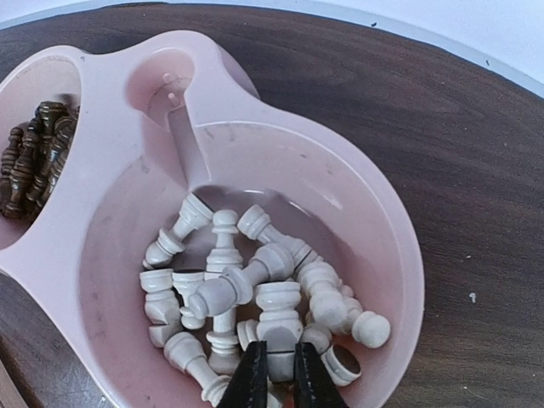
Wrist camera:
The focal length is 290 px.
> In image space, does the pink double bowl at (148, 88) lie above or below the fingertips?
above
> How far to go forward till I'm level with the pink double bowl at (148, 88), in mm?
67 millimetres
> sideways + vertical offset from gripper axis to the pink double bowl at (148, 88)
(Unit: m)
left 0.061 metres; up 0.087 metres
